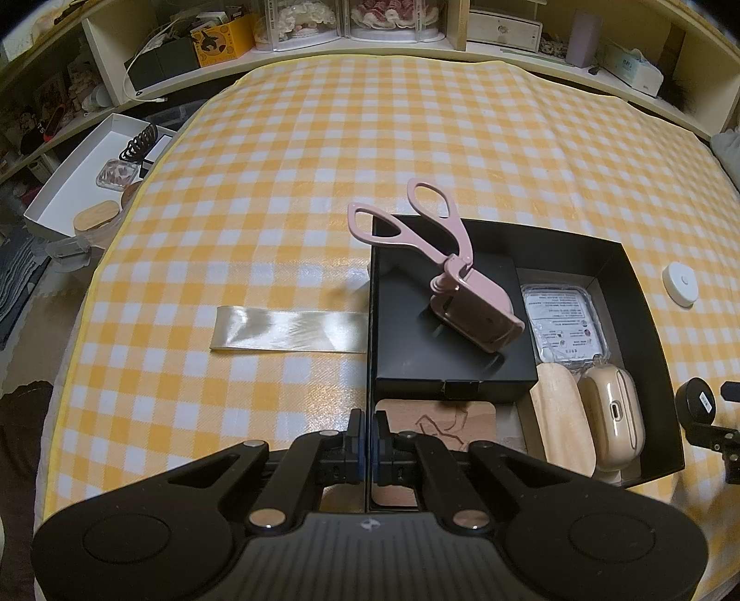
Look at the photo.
> please estimate depth for the carved wooden block at [440, 421]
Reply in plain English.
The carved wooden block at [440, 421] appears at a camera distance of 19.8 cm.
> Checking: how far is the smaller black box at [442, 329] from my camera right now? Reply in plain English.
From the lens, the smaller black box at [442, 329] is about 20.1 cm away.
> Along the optical axis, what's the offset from the pink eyelash curler at [463, 287] to the cream ribbon strip at [287, 331]? Reply in plain English.
The extra depth of the cream ribbon strip at [287, 331] over the pink eyelash curler at [463, 287] is 8.0 cm.
> Estimate the camera's range to the black open box at [633, 331]. Reply in plain English.
The image puts the black open box at [633, 331] at a depth of 20.0 cm.
> the beige case at [615, 416] further than 40 cm from cam
Write 1 for yes and 0 for no.
0
> In this image, is the spot at pixel [451, 50] over 80 cm away from the camera? Write 1 for yes and 0 for no.
0
> Of the spot at pixel [158, 92] and the spot at pixel [443, 473], which is a longer way from the camera? Reply in plain English.
Comparing how far the spot at pixel [158, 92] and the spot at pixel [443, 473] are from the camera, the farther is the spot at pixel [158, 92].
> Roughly how much farther back than the spot at pixel [243, 315] is the spot at pixel [148, 83]? Reply in plain English.
Relative to the camera, the spot at pixel [148, 83] is deeper than the spot at pixel [243, 315] by 23.2 cm.
